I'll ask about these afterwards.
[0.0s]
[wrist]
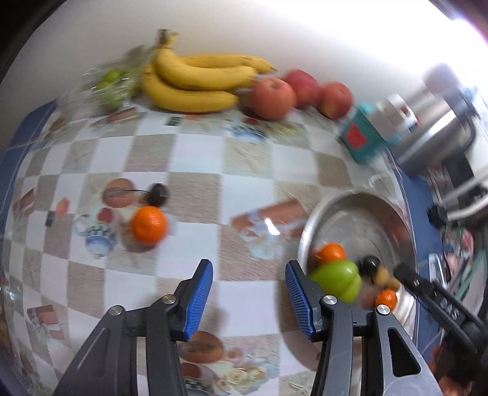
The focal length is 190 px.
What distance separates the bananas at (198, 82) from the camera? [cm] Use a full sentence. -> Measured from the camera, the bananas at (198, 82) is 21.1 centimeters away.
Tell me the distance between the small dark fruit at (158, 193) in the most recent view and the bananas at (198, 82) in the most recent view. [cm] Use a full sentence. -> Taking depth into account, the small dark fruit at (158, 193) in the most recent view and the bananas at (198, 82) in the most recent view are 16.9 centimeters apart.
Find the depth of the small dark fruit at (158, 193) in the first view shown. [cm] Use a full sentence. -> The small dark fruit at (158, 193) in the first view shown lies at roughly 18.4 centimeters from the camera.
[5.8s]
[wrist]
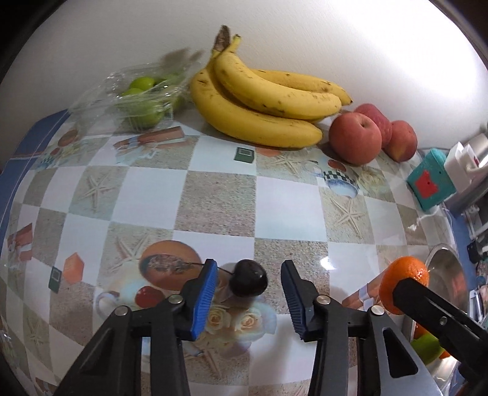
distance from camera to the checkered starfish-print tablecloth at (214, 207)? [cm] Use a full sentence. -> Looking through the camera, the checkered starfish-print tablecloth at (214, 207) is about 15.9 centimeters away.
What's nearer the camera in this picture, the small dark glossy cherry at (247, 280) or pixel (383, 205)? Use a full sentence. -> Of pixel (383, 205) and the small dark glossy cherry at (247, 280), the one nearer the lens is the small dark glossy cherry at (247, 280).
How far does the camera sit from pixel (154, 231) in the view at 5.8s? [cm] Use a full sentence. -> Looking through the camera, pixel (154, 231) in the view at 5.8s is about 14.2 centimeters away.
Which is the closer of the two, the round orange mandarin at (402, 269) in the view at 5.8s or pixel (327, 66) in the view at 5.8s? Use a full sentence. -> Of the round orange mandarin at (402, 269) in the view at 5.8s and pixel (327, 66) in the view at 5.8s, the one in front from the camera's view is the round orange mandarin at (402, 269) in the view at 5.8s.
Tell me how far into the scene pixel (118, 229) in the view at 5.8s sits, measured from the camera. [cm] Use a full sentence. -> From the lens, pixel (118, 229) in the view at 5.8s is about 13.7 centimeters away.
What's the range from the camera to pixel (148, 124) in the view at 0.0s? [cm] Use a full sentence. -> The distance from the camera to pixel (148, 124) in the view at 0.0s comes out to 23.0 centimeters.
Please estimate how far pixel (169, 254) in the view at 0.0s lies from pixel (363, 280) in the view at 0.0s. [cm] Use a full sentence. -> Measured in 3D, the distance from pixel (169, 254) in the view at 0.0s to pixel (363, 280) in the view at 0.0s is 25.2 centimeters.
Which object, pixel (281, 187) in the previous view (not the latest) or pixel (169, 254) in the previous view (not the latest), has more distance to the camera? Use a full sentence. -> Comparing pixel (281, 187) in the previous view (not the latest) with pixel (169, 254) in the previous view (not the latest), the object at greater depth is pixel (281, 187) in the previous view (not the latest).
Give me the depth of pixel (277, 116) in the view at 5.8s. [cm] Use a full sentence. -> Looking through the camera, pixel (277, 116) in the view at 5.8s is about 18.9 centimeters away.
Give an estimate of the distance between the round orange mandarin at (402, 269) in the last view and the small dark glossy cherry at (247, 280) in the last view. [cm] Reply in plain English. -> Straight-line distance, the round orange mandarin at (402, 269) in the last view to the small dark glossy cherry at (247, 280) in the last view: 10.2 centimeters.
